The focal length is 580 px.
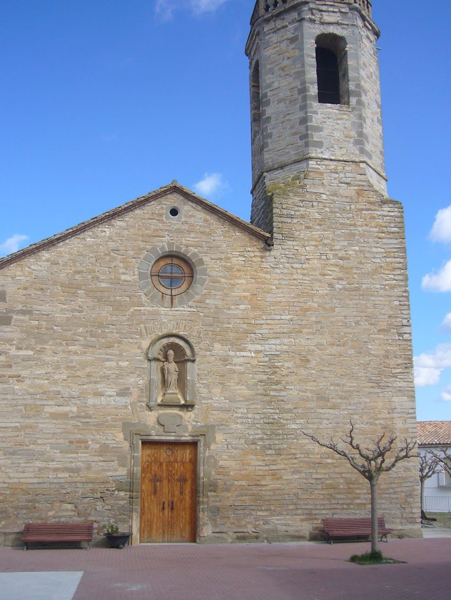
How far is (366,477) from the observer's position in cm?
1035

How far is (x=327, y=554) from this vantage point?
1075 centimetres

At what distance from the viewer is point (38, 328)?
40.8ft

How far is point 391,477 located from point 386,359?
268 cm

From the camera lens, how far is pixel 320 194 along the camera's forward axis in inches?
569

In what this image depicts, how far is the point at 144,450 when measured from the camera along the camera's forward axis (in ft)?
40.4

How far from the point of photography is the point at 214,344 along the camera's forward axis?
13.0m

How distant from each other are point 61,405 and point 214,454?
3413 mm

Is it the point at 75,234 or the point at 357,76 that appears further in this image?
the point at 357,76

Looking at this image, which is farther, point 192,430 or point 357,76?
point 357,76

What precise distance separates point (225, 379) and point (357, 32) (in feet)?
33.2

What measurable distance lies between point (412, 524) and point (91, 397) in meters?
7.67

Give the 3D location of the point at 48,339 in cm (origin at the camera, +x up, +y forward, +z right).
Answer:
(-86, 1239, -382)

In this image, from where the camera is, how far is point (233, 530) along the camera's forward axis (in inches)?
476

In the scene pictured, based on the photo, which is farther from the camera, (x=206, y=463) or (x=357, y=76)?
(x=357, y=76)

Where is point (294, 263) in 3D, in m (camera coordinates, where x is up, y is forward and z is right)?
(0.86, 13.80, 1.64)

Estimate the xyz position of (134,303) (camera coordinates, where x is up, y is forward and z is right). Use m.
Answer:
(-0.08, 12.93, -2.04)

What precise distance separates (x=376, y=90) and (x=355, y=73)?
3.39 ft

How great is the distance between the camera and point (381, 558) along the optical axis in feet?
32.0

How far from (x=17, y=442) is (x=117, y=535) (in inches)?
110

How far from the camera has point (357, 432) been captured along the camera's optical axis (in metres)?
13.0
